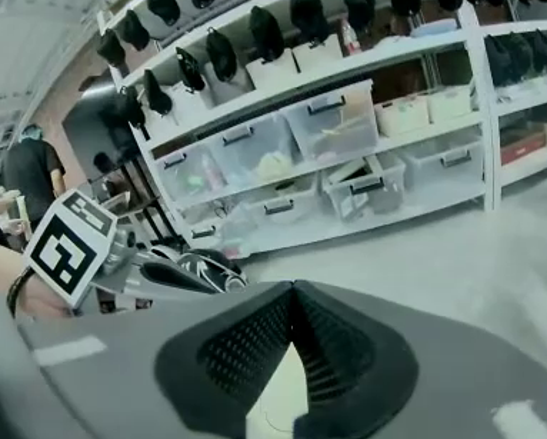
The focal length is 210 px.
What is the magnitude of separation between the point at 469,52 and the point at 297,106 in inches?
34.83

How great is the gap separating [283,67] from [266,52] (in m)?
0.12

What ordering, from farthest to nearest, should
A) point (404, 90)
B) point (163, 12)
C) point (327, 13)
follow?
point (404, 90), point (327, 13), point (163, 12)

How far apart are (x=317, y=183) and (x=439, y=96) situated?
0.76 m

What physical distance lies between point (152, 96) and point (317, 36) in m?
0.90

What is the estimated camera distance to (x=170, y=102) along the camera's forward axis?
1035 millimetres

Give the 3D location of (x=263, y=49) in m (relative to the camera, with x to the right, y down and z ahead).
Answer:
(-0.059, -0.739, 0.768)

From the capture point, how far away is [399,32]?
38.49 inches

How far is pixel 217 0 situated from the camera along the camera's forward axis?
105.2cm

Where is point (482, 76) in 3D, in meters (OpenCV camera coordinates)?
(0.983, -0.630, 0.598)

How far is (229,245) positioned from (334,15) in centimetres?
165.9

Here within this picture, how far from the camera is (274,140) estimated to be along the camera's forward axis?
96.6cm

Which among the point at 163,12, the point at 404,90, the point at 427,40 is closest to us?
the point at 427,40

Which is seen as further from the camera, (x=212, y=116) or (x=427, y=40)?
(x=212, y=116)

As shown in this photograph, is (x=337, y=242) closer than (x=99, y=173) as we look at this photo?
Yes

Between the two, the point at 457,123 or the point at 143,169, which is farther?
the point at 143,169

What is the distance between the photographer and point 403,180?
950 millimetres

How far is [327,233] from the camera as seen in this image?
1.23m

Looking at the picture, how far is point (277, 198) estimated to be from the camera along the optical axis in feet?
3.76

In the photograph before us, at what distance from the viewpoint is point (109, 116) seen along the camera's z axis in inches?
54.66

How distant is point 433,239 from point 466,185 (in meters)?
0.35

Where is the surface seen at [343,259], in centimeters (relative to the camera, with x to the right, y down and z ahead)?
(40.3, 24.1, 123.1)

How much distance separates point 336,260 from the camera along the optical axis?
4.099 feet
